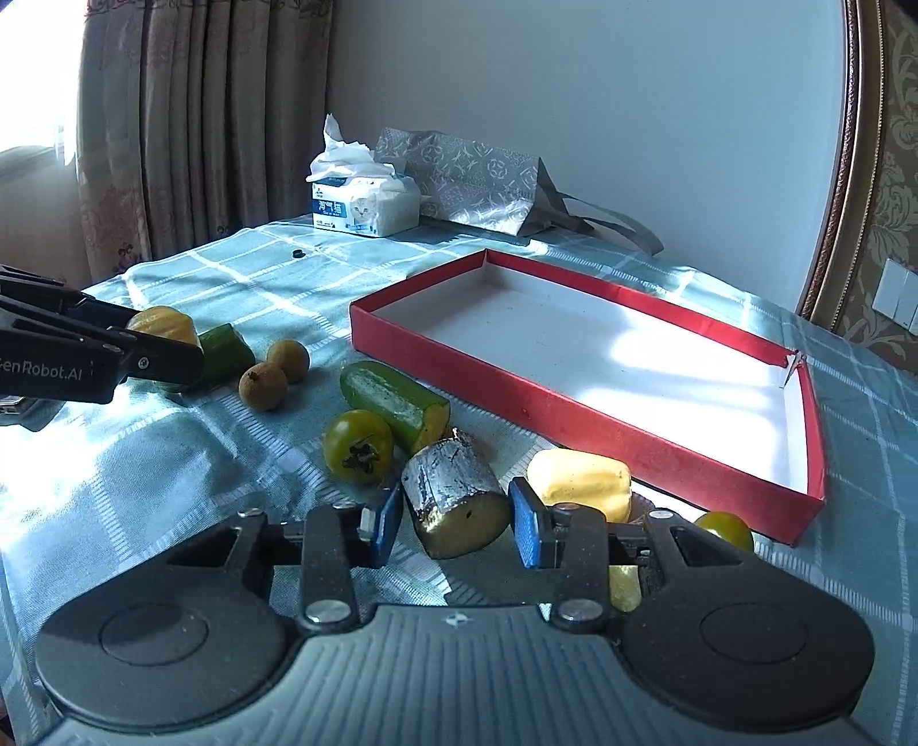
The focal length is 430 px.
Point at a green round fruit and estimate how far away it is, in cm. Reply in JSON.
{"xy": [359, 445], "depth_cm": 18.3}
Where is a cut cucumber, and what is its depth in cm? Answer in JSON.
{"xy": [396, 401], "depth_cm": 21.1}
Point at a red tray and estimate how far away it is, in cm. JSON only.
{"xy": [574, 401], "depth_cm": 20.8}
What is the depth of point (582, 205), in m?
0.58
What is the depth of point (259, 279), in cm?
40.7
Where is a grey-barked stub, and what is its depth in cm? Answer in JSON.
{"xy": [456, 500], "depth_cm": 11.7}
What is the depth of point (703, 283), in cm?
49.8
